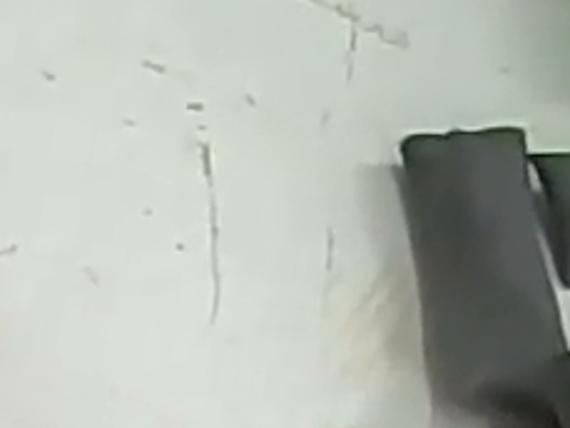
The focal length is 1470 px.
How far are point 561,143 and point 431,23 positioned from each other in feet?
0.26

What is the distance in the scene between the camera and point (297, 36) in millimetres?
537

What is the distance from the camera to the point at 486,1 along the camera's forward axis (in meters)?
0.56

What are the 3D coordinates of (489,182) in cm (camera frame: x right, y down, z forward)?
(6.2, -1.0, 47.0)

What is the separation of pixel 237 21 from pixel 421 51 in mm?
66

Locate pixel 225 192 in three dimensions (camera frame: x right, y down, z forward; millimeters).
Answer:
(-20, -7, 483)

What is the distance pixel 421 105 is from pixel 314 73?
0.04m

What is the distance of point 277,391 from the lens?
0.44 m

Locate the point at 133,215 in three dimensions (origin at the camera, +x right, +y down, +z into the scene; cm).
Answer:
(-4.9, 0.0, 47.1)

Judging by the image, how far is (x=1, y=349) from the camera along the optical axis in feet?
1.41

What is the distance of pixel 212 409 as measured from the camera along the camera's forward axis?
0.43 m

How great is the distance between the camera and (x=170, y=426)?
423mm

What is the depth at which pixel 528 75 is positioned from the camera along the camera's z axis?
53.6 cm

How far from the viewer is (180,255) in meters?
0.46

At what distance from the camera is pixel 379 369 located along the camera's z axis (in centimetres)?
44.5
